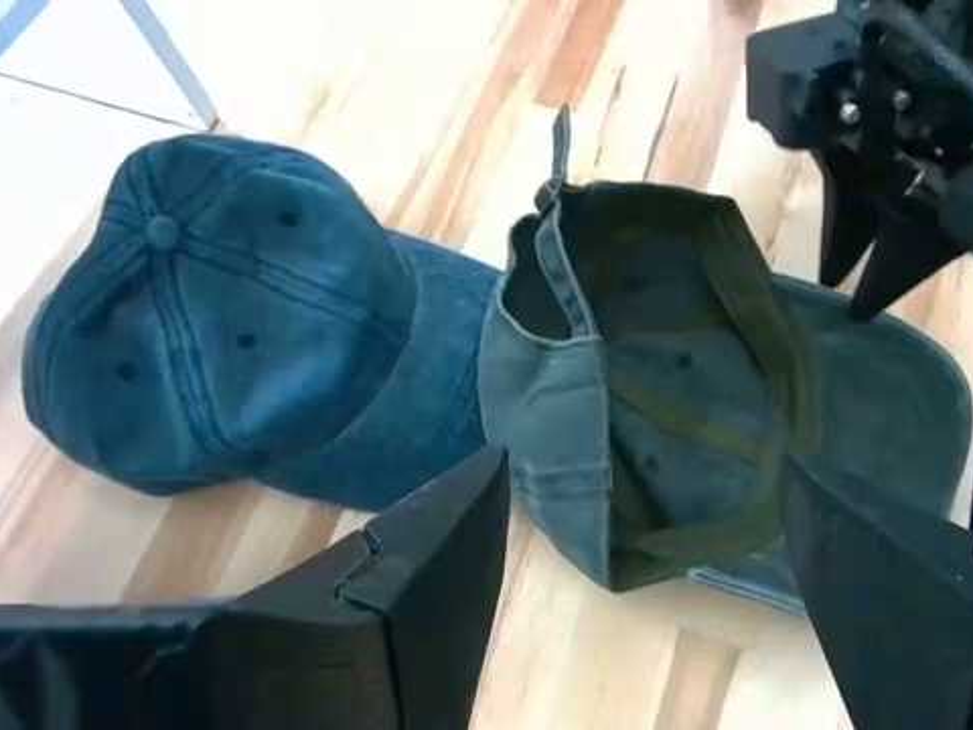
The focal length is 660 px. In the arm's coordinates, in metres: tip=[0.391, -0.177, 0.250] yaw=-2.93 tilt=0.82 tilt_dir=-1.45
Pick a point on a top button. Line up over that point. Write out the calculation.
Top button: pixel (161, 230)
Spot straight below the gripper: (560, 630)
Gap right in the picture ~ -0.203 m
Gap up in the picture ~ 0.175 m
Picture right, in the arm's axes = (cos(yaw), sin(yaw)) = (cos(-2.93), sin(-2.93)) = (-0.978, -0.210)
Picture up, in the arm's axes = (-sin(yaw), cos(yaw)) = (0.210, -0.978)
Move = gap right * picture right + gap up * picture up = -0.203 * (-0.978, -0.210) + 0.175 * (0.210, -0.978) = (0.235, -0.129) m
Goal = tip + move = (0.391, -0.177) + (0.235, -0.129) = (0.626, -0.306) m
Distance to move = sqrt(0.235**2 + (-0.129)**2) = 0.268 m
Already lined up (within 0.02 m)? 0.268 >= 0.02, so no
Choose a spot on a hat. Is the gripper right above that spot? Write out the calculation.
Hat: pixel (250, 347)
Spot straight below the gripper: (560, 630)
Gap right in the picture ~ -0.159 m
Gap up in the picture ~ 0.127 m
Picture right, in the arm's axes = (cos(yaw), sin(yaw)) = (cos(-2.93), sin(-2.93)) = (-0.978, -0.210)
Picture up, in the arm's axes = (-sin(yaw), cos(yaw)) = (0.210, -0.978)
Move = gap right * picture right + gap up * picture up = -0.159 * (-0.978, -0.210) + 0.127 * (0.210, -0.978) = (0.182, -0.091) m
Goal = tip + move = (0.391, -0.177) + (0.182, -0.091) = (0.573, -0.268) m
Distance to move = sqrt(0.182**2 + (-0.091)**2) = 0.203 m
Lined up (within 0.02 m)? 0.203 >= 0.02, so no
